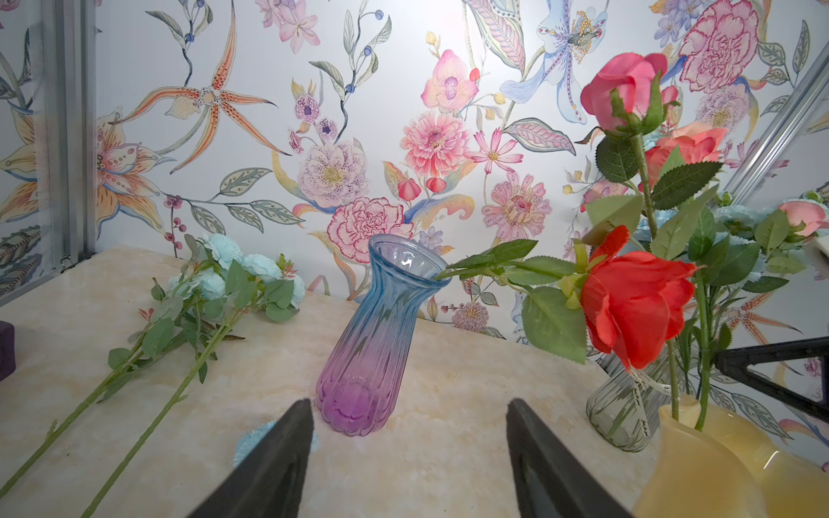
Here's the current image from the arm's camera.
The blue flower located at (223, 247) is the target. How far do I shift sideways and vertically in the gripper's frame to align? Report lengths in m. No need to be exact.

Left 0.27 m; down 0.09 m.

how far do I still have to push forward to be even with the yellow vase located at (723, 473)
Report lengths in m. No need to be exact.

0.05 m.

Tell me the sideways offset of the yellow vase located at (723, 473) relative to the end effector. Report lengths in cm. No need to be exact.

Right 21 cm.

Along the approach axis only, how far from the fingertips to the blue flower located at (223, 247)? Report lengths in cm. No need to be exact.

31 cm.

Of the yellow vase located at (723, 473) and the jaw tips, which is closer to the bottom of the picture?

The yellow vase located at (723, 473).

